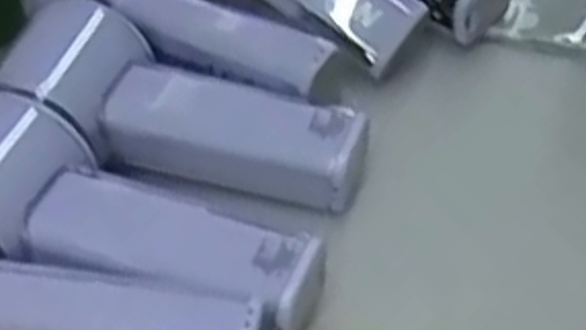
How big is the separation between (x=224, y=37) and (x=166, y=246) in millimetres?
115

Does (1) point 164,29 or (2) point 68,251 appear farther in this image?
(1) point 164,29

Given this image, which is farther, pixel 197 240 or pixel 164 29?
pixel 164 29

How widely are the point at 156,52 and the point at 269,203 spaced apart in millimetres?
89

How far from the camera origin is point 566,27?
0.531 meters

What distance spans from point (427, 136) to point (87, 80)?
141mm

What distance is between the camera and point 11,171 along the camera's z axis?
43.0cm

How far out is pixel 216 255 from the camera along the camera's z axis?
1.356 feet

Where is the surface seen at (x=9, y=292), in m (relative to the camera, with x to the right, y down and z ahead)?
(-0.092, 0.041, 0.395)

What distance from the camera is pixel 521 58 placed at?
518mm

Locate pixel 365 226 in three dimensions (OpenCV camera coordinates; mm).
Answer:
(29, 24, 462)

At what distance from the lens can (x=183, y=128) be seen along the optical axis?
465 mm

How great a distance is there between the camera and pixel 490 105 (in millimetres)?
500

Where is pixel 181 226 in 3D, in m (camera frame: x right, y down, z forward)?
(-0.040, 0.022, 0.427)

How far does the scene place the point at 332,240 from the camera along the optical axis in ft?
1.498

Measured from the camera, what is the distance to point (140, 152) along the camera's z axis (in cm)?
46.7

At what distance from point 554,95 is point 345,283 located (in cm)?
13.8

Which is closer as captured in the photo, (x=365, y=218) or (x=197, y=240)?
(x=197, y=240)

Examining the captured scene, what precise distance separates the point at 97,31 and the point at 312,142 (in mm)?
101

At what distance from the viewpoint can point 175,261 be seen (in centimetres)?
41.2

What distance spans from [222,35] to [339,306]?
13.6 cm
